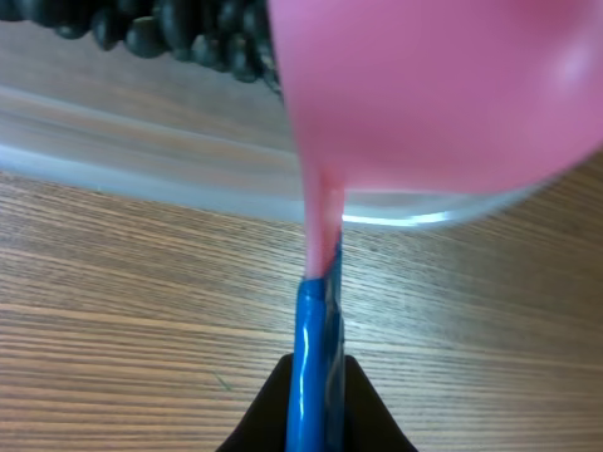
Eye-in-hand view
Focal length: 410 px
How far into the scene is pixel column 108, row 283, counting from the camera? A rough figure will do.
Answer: 0.16 m
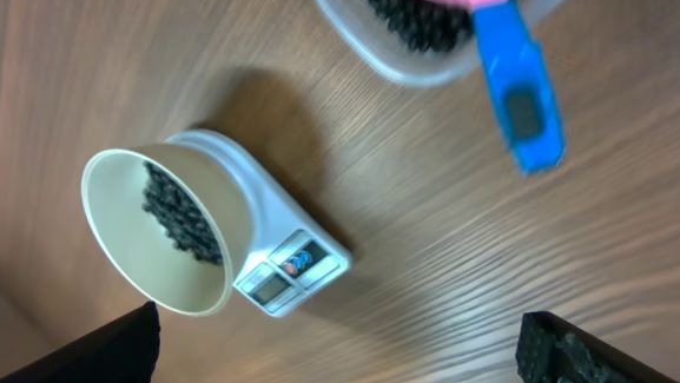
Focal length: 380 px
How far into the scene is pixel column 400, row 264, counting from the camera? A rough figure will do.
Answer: 0.37 m
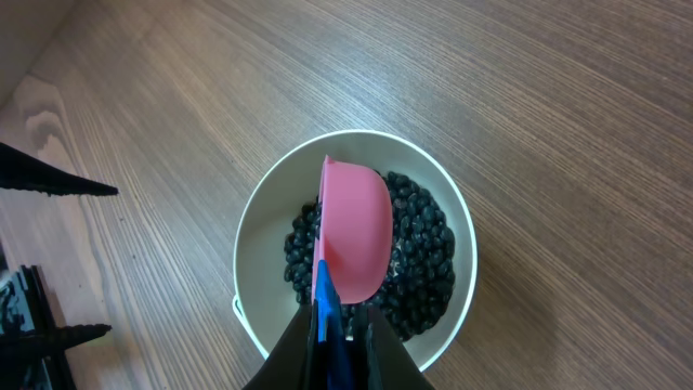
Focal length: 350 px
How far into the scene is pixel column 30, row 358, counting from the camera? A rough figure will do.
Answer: 0.20 m
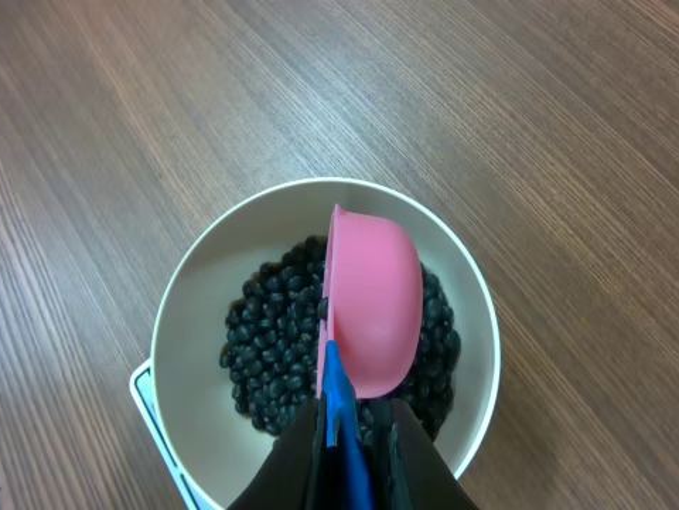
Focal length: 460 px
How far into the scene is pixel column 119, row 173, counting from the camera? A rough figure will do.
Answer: 0.39 m
